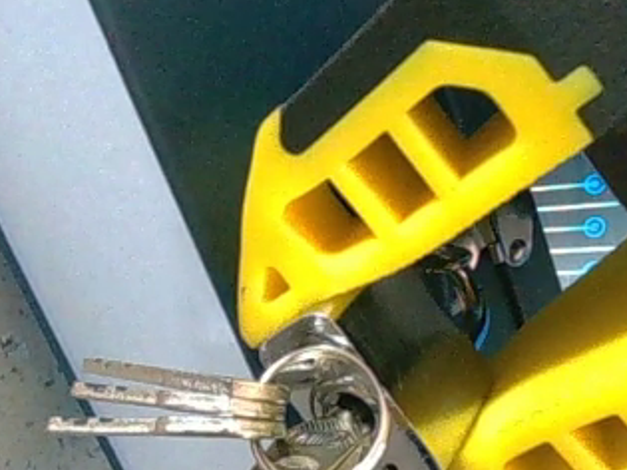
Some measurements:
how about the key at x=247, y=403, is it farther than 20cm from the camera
Nope.
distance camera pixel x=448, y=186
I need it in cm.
9.3
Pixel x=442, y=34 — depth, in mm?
85
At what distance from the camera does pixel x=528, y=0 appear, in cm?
8.0
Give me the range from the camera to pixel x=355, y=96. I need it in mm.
94
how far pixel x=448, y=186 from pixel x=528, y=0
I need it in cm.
2.3
